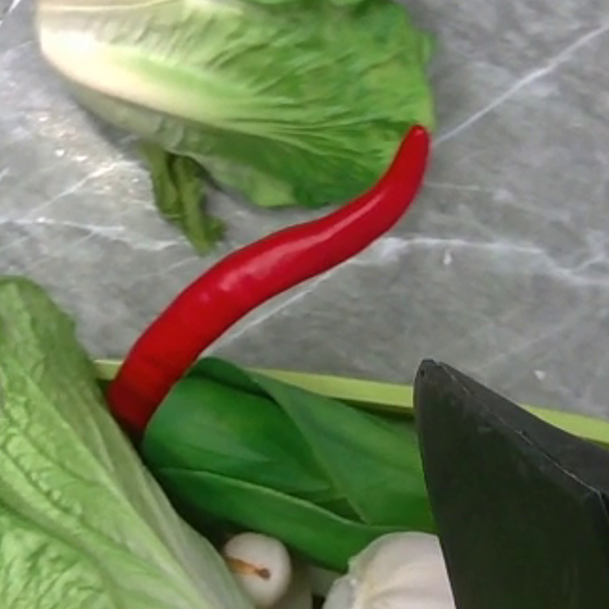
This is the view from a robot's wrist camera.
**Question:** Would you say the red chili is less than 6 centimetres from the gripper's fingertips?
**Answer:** No.

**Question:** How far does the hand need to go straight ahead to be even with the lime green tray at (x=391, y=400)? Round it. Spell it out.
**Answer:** Eight centimetres.

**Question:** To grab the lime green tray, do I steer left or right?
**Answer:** Right.

